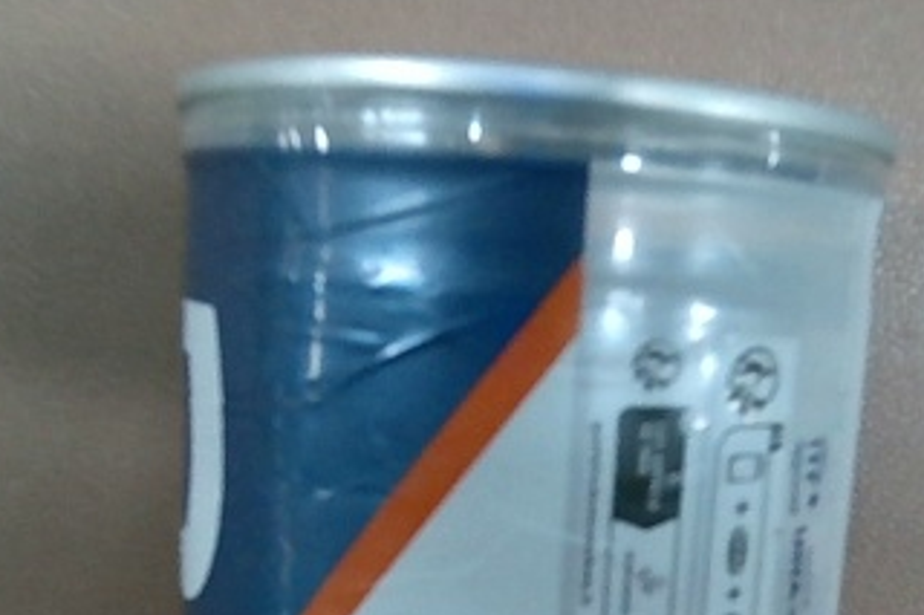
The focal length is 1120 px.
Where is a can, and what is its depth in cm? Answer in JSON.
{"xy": [526, 324], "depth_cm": 9.4}
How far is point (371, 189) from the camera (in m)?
0.09
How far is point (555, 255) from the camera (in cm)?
9.4
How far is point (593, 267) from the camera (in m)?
0.09
